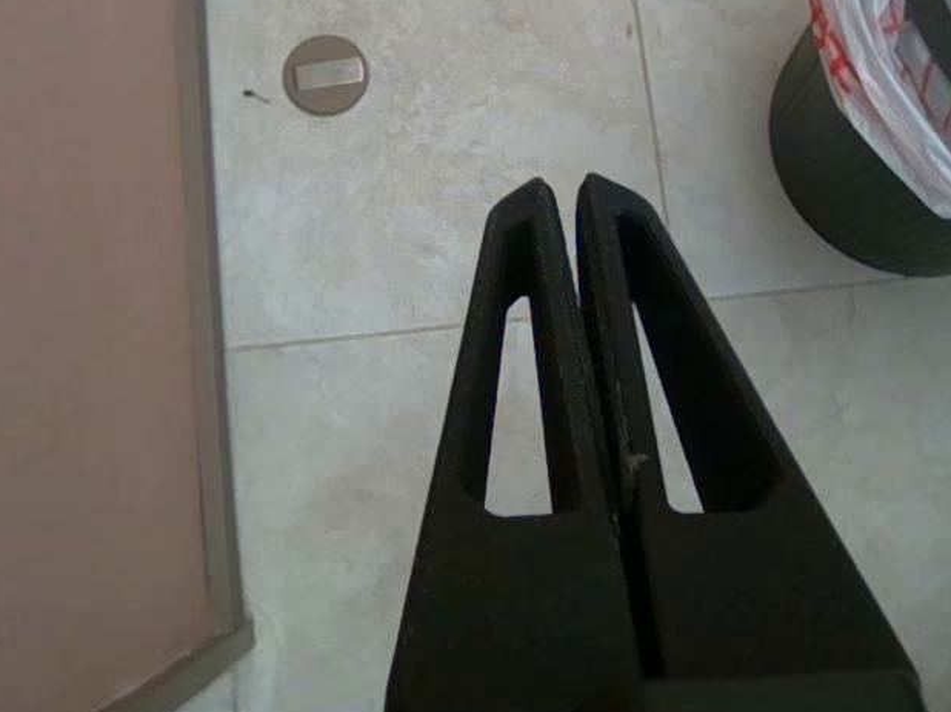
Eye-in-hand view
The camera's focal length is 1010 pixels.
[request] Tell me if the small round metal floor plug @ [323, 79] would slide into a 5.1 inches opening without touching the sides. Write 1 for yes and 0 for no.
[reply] 1
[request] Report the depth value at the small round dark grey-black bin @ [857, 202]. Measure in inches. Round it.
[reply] 23 inches
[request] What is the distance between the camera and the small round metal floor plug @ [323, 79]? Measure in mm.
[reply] 702 millimeters
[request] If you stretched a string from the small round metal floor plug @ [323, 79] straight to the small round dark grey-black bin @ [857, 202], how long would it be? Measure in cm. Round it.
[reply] 36 centimeters
